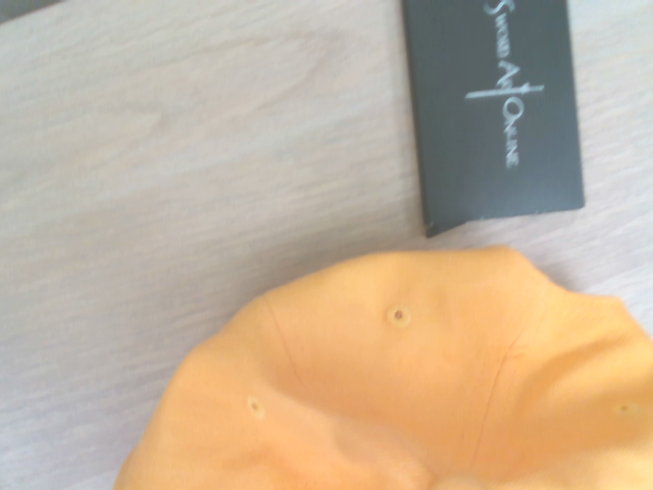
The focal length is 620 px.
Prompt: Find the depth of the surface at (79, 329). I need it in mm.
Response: 232 millimeters

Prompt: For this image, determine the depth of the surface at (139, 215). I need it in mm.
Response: 229 millimeters

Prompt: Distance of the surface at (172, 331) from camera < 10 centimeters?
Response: no

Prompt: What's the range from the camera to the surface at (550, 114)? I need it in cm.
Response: 23 centimeters

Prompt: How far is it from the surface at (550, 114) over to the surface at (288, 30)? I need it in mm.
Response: 100 millimeters

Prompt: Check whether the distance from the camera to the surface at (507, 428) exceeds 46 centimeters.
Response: no

